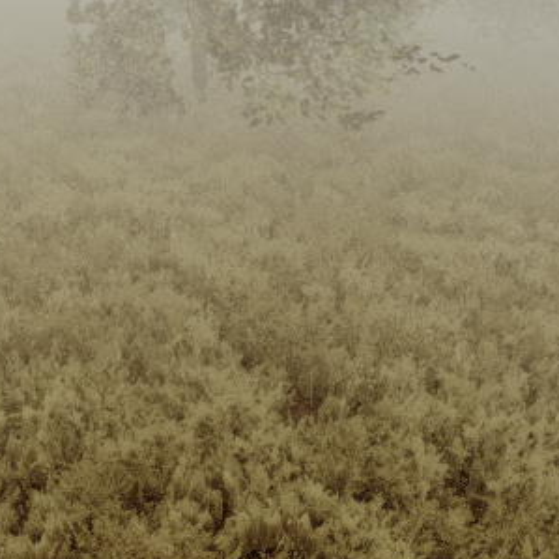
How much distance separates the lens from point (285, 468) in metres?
4.17

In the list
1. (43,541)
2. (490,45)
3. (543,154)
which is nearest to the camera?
(43,541)

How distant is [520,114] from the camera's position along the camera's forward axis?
58.2 ft

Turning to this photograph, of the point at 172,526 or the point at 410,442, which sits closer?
the point at 172,526

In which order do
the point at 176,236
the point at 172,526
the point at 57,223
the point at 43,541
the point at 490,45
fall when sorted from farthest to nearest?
the point at 490,45, the point at 57,223, the point at 176,236, the point at 172,526, the point at 43,541

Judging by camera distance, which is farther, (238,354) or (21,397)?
(238,354)

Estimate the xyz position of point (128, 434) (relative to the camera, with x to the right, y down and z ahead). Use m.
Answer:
(-1.07, 1.09, 4.02)

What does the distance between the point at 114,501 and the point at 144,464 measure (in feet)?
1.04

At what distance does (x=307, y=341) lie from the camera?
5649mm

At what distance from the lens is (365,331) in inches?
225

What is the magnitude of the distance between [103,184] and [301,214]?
2.95 m

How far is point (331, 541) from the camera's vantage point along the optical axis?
380 cm

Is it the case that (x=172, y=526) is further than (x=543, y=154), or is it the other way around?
(x=543, y=154)

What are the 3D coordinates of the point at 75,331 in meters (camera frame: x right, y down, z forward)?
(-1.75, 0.45, 4.90)

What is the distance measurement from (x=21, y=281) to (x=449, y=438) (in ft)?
13.6

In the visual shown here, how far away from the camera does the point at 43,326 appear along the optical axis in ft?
16.2

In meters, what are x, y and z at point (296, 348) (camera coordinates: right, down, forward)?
(0.12, 0.62, 5.28)

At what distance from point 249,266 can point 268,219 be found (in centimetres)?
156

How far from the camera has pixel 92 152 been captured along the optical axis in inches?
416

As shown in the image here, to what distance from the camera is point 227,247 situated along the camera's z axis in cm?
766

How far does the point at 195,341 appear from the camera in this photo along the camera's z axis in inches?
206

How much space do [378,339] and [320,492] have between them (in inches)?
76.7

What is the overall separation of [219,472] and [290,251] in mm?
3275
